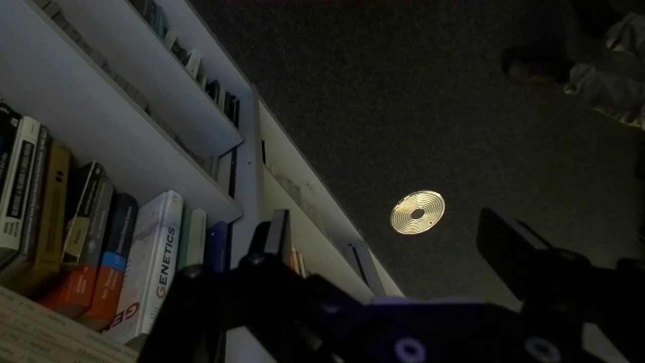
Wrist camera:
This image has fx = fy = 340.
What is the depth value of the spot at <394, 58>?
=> Approx. 1.41 m
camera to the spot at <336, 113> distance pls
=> Approx. 1.51 m
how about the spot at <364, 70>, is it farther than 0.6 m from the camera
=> Yes
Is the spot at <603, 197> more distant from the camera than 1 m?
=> Yes
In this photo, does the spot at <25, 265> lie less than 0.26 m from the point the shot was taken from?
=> No
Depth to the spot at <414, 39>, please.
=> Approx. 1.38 m
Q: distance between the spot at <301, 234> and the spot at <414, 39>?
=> Approx. 0.89 m
